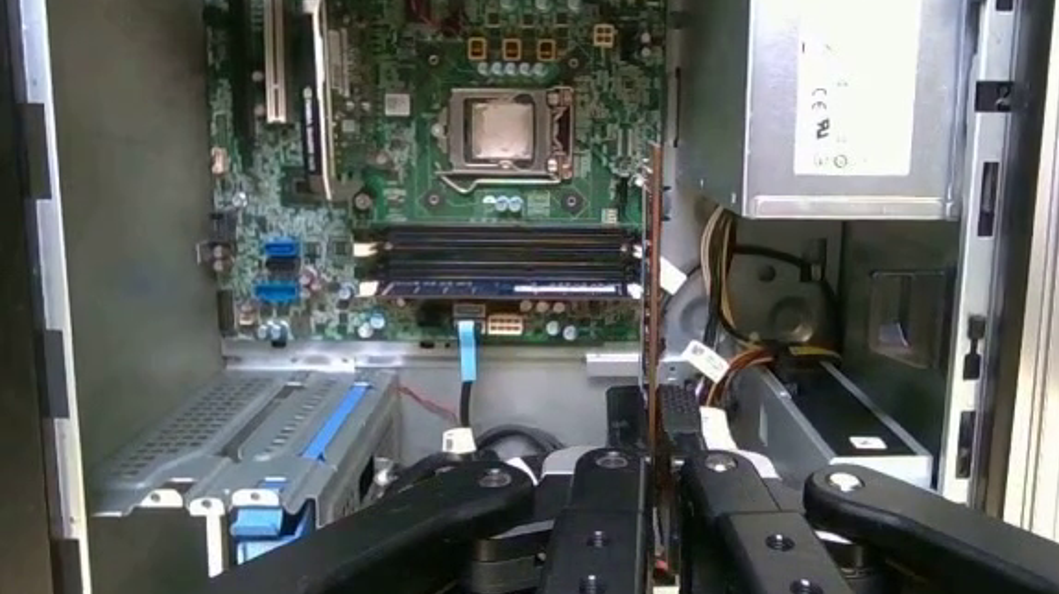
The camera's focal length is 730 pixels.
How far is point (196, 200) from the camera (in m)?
0.379
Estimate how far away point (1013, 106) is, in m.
0.252
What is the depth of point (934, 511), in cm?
10.1
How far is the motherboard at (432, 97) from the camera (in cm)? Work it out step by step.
Actual span ≈ 24.4 cm
Endpoints: (209, 97), (663, 97)
Apparent span = 663 - 209 = 454 px
Depth = focal length · actual span / apparent span = 730 · 24.4 / 454 = 39.2 cm
